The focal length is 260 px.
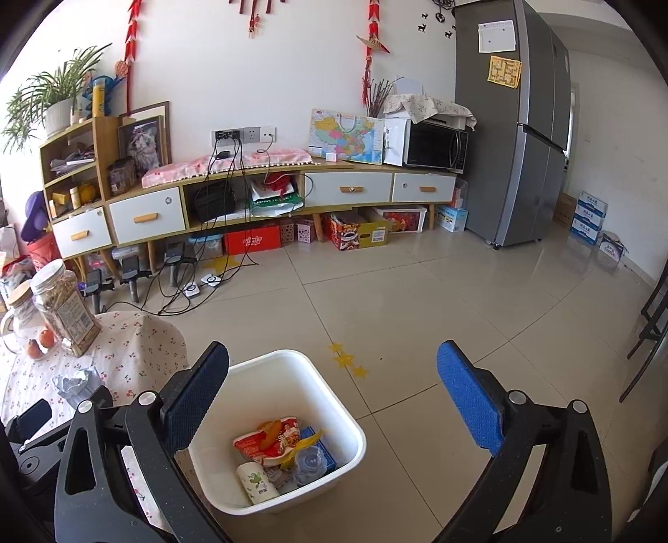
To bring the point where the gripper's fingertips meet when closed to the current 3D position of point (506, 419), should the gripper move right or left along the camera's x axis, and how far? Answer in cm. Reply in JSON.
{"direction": "right", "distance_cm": 5.2}

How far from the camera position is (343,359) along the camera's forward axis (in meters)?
0.714

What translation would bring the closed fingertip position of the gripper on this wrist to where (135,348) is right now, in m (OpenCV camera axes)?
(-0.322, 0.085, 0.181)

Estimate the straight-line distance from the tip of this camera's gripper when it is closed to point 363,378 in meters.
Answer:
0.588

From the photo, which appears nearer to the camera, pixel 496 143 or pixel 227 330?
pixel 227 330

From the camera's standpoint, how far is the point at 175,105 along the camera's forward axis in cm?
89.9

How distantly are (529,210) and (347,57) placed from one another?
4.800 ft

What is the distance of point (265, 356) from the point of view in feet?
1.268

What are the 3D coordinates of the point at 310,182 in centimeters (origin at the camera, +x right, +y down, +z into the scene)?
(-10.9, -41.3, 112.2)

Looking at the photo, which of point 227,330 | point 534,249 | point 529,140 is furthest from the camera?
point 534,249

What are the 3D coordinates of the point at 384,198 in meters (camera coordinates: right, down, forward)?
(0.266, -0.395, 1.305)

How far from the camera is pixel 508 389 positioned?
23.15 inches

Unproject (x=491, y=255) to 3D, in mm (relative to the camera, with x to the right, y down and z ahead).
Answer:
(937, -108, 1335)

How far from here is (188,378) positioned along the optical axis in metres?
0.075

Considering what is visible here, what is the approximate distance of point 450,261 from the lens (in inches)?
48.70

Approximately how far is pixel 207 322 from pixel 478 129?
1795mm

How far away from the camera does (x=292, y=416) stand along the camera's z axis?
1.569 ft

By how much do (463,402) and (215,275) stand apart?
1.107 m

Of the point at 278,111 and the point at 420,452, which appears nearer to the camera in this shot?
the point at 420,452

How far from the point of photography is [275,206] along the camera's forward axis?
109.0 cm

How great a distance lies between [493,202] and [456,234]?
336 mm

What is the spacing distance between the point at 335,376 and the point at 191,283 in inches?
27.97

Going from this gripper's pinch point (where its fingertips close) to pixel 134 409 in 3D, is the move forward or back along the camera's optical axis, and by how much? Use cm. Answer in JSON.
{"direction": "back", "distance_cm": 7.5}

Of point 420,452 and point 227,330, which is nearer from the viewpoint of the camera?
point 420,452

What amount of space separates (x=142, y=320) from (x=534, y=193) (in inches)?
77.19

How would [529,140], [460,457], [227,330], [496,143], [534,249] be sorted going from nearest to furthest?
[460,457], [227,330], [529,140], [496,143], [534,249]

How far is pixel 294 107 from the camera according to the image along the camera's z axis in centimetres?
114.4
